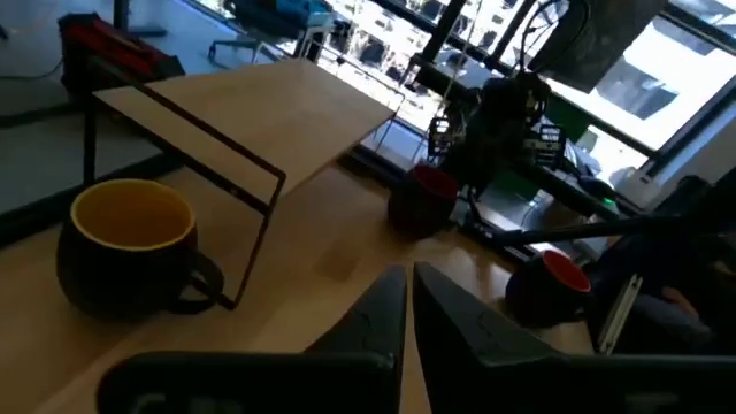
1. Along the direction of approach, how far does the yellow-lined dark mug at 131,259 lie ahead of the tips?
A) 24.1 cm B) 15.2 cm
B)
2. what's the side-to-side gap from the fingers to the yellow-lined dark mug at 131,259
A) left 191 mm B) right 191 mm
A)
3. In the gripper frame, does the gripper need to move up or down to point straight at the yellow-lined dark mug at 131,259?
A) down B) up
A)
